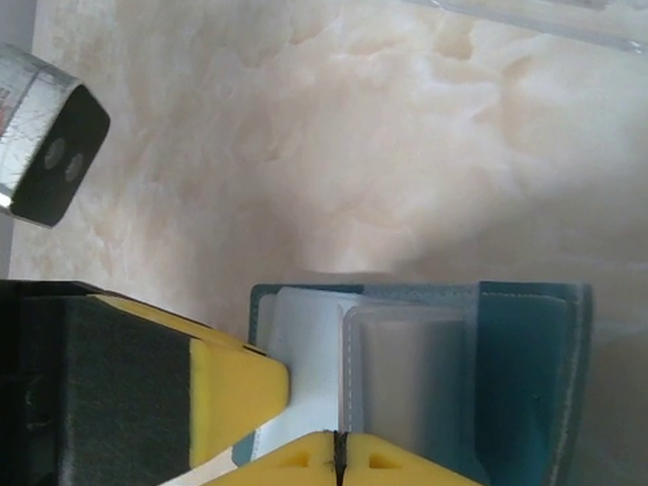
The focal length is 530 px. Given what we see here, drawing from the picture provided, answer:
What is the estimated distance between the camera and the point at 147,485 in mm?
137

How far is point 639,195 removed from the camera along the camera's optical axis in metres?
0.105

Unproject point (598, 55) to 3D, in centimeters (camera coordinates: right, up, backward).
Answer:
(6.0, 4.1, -11.4)

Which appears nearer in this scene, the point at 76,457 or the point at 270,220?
the point at 76,457

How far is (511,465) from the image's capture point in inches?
4.47

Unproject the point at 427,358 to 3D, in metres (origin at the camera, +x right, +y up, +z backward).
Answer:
(0.022, -0.025, -0.112)

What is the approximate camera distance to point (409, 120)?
154 mm

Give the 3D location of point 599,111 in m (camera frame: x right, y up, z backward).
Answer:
(0.060, 0.029, -0.113)

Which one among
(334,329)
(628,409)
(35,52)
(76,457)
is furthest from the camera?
(35,52)

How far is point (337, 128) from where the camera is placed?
179 mm

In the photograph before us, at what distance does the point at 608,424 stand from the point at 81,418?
0.126 meters

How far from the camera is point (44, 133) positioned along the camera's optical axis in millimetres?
142

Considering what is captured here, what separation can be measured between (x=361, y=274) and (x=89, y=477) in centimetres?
9.3

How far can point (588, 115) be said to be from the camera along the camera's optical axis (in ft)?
0.375

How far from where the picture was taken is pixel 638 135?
4.17 inches

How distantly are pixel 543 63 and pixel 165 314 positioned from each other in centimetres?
13.9

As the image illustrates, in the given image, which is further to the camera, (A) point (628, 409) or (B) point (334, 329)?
(B) point (334, 329)

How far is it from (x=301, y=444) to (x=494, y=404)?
5.5cm

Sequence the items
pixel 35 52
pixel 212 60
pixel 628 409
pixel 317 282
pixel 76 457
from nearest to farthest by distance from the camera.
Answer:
pixel 628 409 < pixel 76 457 < pixel 317 282 < pixel 212 60 < pixel 35 52

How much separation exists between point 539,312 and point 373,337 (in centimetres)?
3.8

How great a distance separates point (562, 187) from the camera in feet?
0.384

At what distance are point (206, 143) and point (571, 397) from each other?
0.642 feet
